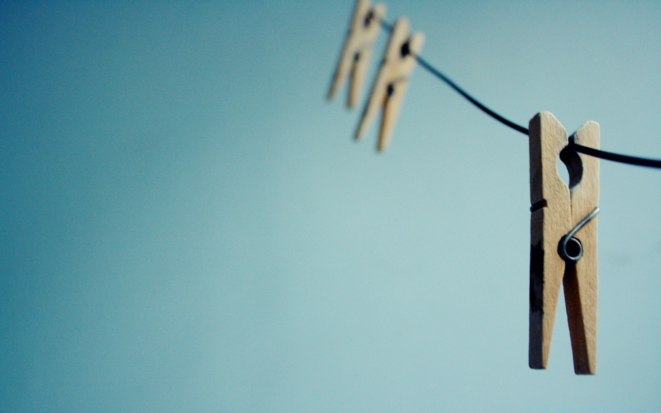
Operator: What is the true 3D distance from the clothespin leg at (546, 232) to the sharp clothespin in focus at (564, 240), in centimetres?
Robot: 0.6
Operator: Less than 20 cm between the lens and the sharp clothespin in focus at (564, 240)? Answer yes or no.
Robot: yes
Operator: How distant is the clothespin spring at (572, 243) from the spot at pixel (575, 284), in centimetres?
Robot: 1.2
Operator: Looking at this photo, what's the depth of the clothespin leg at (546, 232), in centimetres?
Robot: 16.0
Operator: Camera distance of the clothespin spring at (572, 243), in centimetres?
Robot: 16.2
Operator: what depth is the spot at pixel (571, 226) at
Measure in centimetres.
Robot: 16.3
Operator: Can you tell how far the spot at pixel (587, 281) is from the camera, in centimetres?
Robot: 16.4
